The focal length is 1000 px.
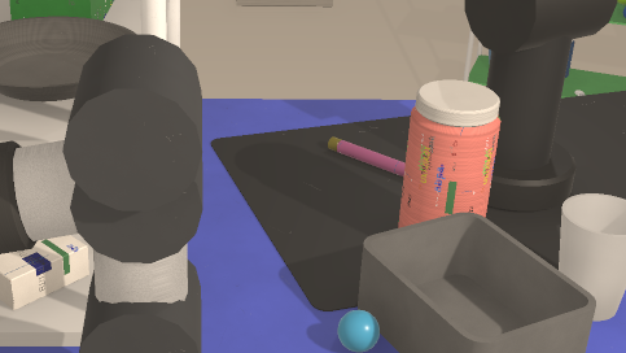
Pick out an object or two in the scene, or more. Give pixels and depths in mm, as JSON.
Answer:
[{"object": "cup", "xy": [599, 251], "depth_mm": 806}, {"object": "plate", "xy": [33, 55], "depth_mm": 811}, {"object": "ball", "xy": [358, 331], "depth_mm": 769}]

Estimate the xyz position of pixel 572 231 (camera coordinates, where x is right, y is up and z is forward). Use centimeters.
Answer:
(20.4, -4.3, 81.5)

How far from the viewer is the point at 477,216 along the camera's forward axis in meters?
0.858

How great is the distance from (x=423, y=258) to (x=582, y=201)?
13.9 cm

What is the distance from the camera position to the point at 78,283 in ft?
2.691

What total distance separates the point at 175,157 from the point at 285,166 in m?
0.511

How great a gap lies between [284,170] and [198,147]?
504 millimetres

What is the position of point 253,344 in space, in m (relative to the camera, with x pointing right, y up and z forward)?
(-0.047, -0.132, 0.788)

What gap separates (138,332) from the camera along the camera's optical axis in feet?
1.953

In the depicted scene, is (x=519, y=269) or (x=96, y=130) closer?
(x=96, y=130)

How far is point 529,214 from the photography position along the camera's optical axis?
39.05 inches

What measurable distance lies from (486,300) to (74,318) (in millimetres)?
340

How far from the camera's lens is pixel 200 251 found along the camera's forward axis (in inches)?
35.48

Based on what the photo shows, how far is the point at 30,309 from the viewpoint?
2.574ft

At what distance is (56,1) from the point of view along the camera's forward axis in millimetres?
840

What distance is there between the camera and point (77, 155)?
53.6 cm
